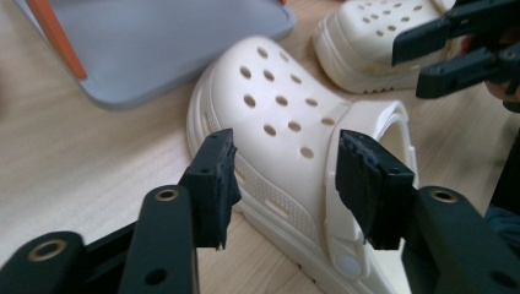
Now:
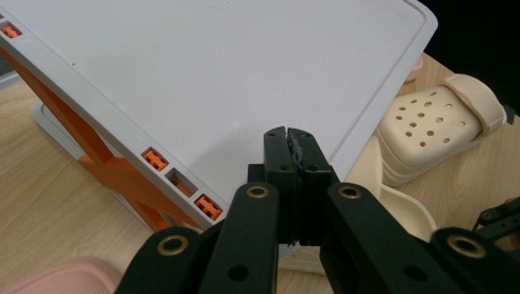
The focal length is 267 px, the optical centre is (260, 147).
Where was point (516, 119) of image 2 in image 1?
hidden
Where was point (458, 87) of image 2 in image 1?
out of view
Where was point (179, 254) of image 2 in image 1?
on the gripper
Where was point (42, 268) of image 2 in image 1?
out of view
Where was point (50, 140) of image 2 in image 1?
out of view
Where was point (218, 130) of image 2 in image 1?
out of view
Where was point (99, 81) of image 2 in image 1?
out of view
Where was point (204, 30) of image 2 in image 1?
out of view
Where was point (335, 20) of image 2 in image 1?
out of view
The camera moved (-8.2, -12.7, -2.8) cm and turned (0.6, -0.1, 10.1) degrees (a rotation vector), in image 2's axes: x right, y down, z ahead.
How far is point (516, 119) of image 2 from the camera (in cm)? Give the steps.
Match in image 1: hidden, so can't triangulate
Depth ≈ 48.0 cm
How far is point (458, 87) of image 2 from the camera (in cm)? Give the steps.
Match in image 1: out of view, so can't triangulate
Depth ≈ 31.3 cm
